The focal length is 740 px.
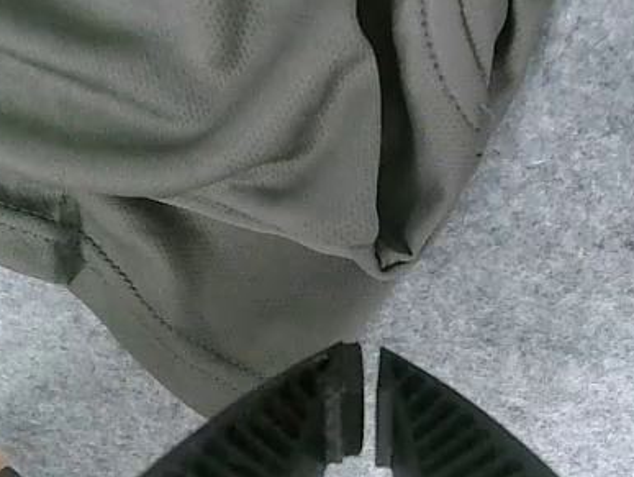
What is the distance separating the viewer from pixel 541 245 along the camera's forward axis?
0.188 m

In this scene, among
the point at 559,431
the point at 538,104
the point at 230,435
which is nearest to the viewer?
the point at 230,435

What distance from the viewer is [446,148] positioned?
0.159 meters

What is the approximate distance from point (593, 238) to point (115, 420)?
15.5 centimetres

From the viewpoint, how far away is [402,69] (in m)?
0.154

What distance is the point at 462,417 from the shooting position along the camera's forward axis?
0.109m

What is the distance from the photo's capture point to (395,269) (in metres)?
0.177

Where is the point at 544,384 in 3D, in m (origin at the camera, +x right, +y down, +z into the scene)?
(0.065, 0.042, 0.207)

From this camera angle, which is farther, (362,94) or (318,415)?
(362,94)

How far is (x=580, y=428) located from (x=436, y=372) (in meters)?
0.047

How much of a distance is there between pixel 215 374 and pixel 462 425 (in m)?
0.105

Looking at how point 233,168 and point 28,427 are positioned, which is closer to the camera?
point 233,168

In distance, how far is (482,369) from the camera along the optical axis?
0.682 ft

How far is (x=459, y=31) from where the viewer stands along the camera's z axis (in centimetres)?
14.7

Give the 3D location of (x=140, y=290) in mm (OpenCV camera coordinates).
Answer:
(-47, 14, 204)

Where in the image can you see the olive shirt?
(167, 49)

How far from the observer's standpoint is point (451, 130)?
6.18 inches
